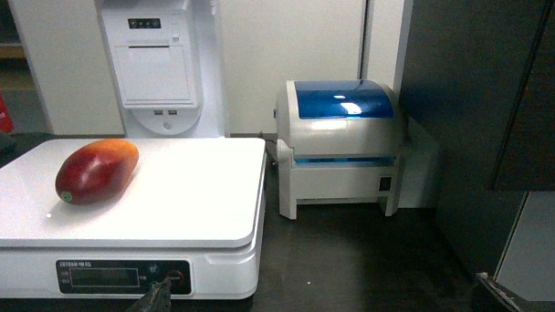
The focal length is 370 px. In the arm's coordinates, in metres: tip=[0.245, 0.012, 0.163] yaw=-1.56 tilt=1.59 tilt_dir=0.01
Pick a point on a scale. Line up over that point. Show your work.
Scale: pixel (61, 255)
Going straight down, the gripper lands: below the picture
Error right in the picture ≈ -0.222 m
Error up in the picture ≈ 0.202 m
Picture right, in the arm's axes = (cos(yaw), sin(yaw)) = (cos(-1.56), sin(-1.56)) = (0.011, -1.000)
Picture up, in the arm's axes = (-sin(yaw), cos(yaw)) = (1.000, 0.011)
Move = error right · picture right + error up · picture up = -0.222 · (0.011, -1.000) + 0.202 · (1.000, 0.011) = (0.200, 0.224) m
Target = tip + move = (0.245, 0.012) + (0.200, 0.224) = (0.445, 0.236) m
Length of the move = √(0.200² + 0.224²) = 0.300 m
Lined up before moving (within 0.02 m)? 0.300 ≥ 0.02, so no
